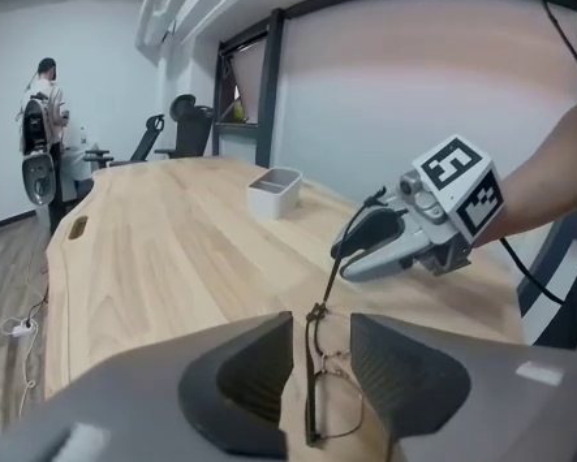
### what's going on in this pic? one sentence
Two grippers are over a light wooden table, the far one by someone's arm, with a thin-framed pair of glasses between them, a white divided box behind, and a person wearing a backpack in the background.

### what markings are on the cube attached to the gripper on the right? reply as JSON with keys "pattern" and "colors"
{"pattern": "square fiducial-style markers", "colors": ["black", "white"]}

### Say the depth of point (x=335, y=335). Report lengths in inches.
8

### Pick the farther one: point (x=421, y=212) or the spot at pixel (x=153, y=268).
spot at pixel (x=153, y=268)

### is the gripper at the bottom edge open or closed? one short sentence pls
It's partly open, with a gap between its two fingers.

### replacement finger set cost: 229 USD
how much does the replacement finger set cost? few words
229 USD

